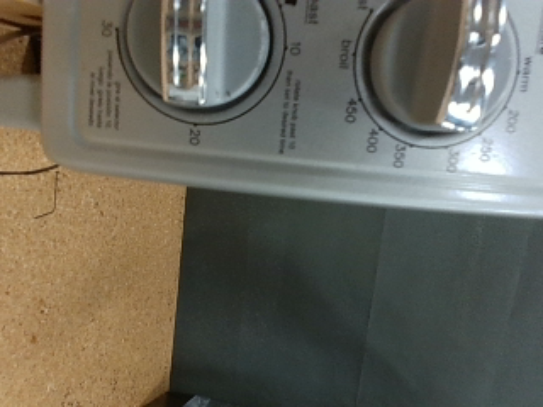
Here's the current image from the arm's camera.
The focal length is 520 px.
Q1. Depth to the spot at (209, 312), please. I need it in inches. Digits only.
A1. 20.9

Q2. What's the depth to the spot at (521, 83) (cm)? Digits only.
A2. 13.8

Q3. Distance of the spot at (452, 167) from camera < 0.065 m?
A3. No.

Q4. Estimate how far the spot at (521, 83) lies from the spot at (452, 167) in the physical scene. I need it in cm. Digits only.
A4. 2.8

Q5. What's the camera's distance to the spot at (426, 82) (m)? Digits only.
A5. 0.123

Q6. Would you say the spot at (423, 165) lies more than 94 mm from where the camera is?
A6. Yes.

